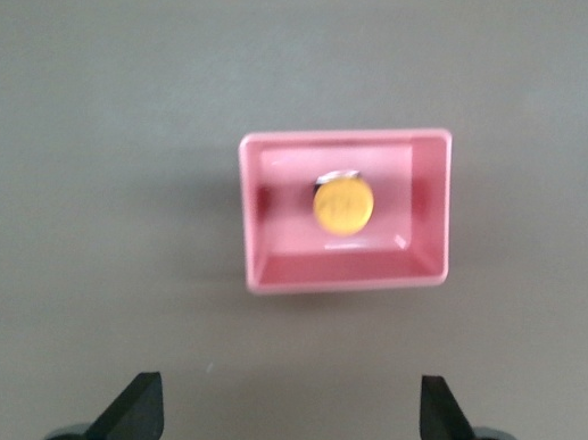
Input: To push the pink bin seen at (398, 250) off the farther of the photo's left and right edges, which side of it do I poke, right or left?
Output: right
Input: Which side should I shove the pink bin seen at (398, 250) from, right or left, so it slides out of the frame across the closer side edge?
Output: left
